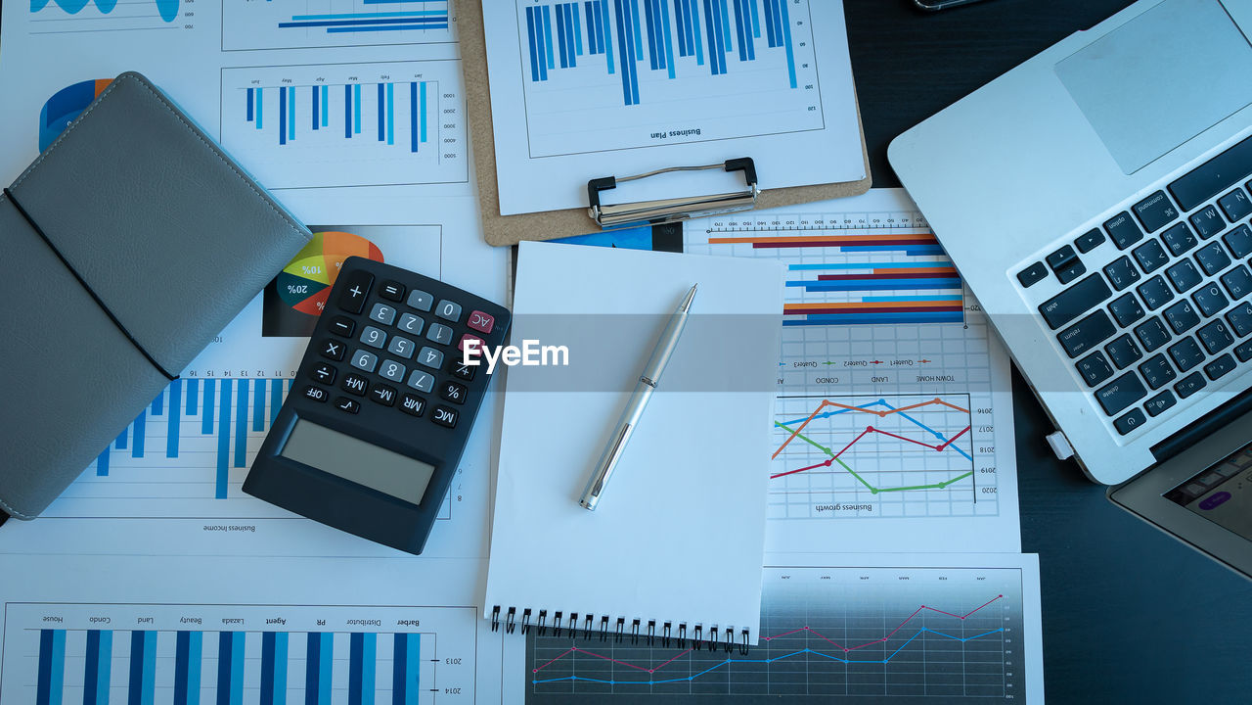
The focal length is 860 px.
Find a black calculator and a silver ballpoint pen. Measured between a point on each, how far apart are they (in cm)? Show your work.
Black calculator: at (380, 405), depth ≈ 47.0 cm
Silver ballpoint pen: at (636, 402), depth ≈ 47.5 cm
Difference across the image ≈ 14.0 cm
Depth difference = 47.5 - 47.0 = 0.5 cm
Straight-line distance = √(difference across the image² + depth difference²) = √(14.0² + 0.5²) = 14.0 cm
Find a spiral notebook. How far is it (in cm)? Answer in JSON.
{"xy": [669, 460], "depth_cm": 48.0}
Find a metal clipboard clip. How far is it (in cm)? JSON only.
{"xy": [671, 204], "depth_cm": 48.8}
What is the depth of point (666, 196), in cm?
48.9
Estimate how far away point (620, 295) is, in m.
0.49
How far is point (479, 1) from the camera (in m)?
0.51
